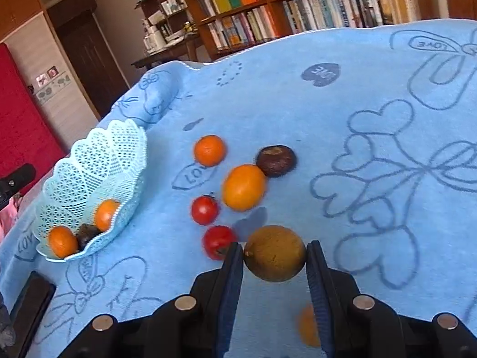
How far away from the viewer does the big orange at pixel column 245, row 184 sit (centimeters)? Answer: 24.2 centimeters
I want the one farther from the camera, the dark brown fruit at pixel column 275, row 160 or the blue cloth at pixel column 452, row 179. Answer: The dark brown fruit
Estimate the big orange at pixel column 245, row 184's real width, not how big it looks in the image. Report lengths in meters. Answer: 0.036 meters
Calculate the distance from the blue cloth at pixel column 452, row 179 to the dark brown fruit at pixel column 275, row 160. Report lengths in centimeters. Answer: 16.1 centimeters
